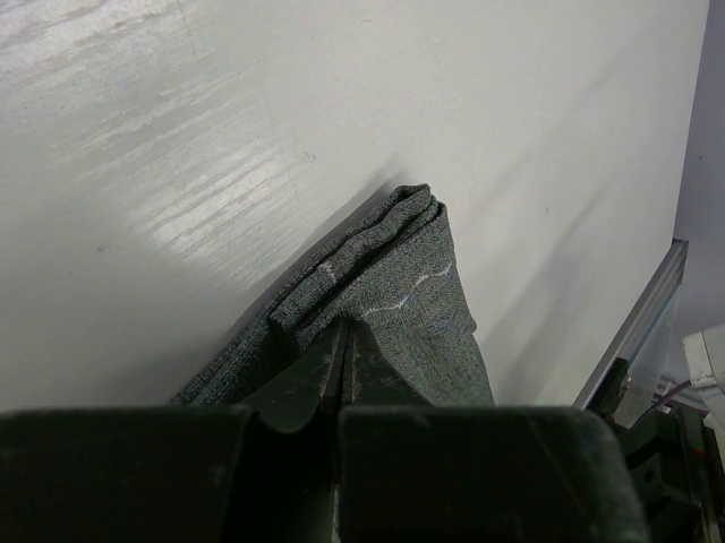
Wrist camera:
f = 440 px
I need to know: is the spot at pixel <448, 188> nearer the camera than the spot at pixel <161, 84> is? no
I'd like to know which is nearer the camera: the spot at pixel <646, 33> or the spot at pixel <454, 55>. the spot at pixel <454, 55>
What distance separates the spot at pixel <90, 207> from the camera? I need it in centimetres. 10 centimeters
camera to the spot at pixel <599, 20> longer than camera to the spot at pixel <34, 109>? yes
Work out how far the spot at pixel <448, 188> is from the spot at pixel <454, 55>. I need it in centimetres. 5 centimeters
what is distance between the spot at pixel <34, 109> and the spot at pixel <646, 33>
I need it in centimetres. 35 centimeters
